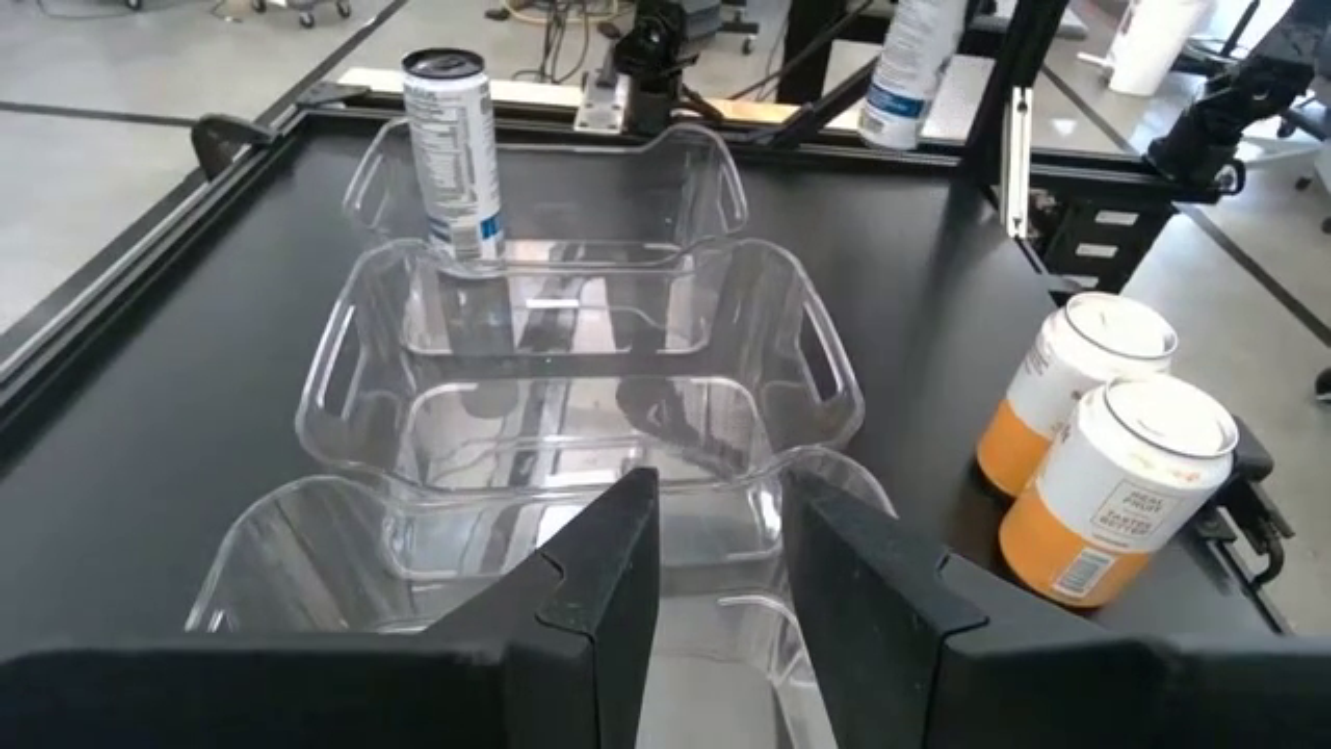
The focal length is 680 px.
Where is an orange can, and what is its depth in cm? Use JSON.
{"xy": [1107, 340], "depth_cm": 33.7}
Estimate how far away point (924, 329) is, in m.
0.536
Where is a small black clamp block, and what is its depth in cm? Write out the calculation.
Pixel: (219, 134)
Edges: (195, 155), (250, 121)
Size in pixels = √((250 - 195)² + (155 - 121)²) = 65 px
True size ≈ 6.4 cm
Depth = focal length × true size / size in pixels = 680 × 6.4 / 65 = 67.0 cm
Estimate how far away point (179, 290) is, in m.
0.509
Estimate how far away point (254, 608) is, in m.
0.248
